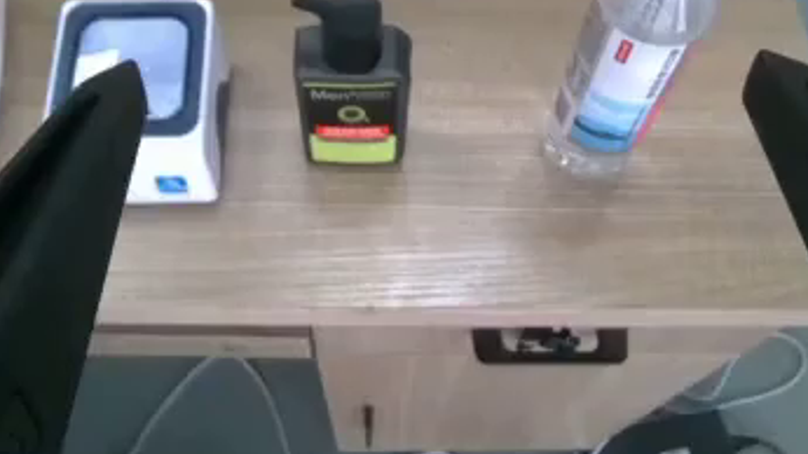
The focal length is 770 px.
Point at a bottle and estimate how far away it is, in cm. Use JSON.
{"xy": [350, 50], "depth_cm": 40.5}
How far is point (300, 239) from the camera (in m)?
0.48
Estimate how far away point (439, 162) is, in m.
0.51
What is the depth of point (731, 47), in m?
0.56
